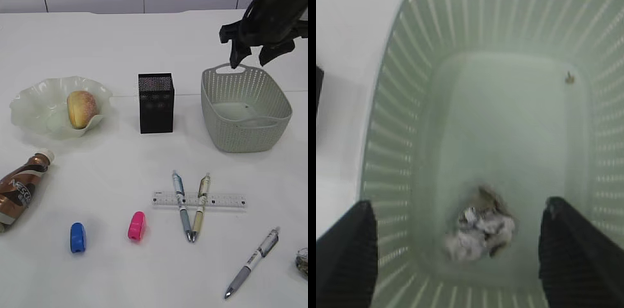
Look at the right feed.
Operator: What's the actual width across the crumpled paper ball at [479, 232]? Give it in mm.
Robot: 37 millimeters
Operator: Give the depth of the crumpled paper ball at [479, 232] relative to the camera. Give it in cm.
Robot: 28.2 centimeters
